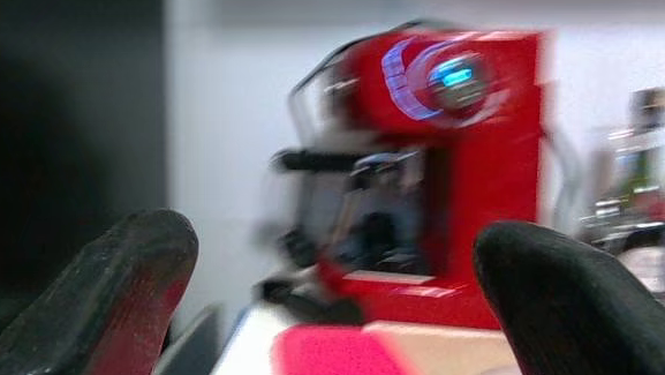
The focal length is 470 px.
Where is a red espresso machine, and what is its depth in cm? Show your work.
Location: (440, 106)
Opposite edges: (400, 319), (417, 28)
Size in pixels = √((417 − 400)² + (319 − 28)²) = 291 px
Actual size ≈ 27.9 cm
Distance from the camera = focal length × actual size ÷ size in pixels = 470 × 27.9 ÷ 291 = 45.1 cm
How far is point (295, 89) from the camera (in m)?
0.65
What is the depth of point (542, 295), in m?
0.08
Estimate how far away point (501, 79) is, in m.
0.43
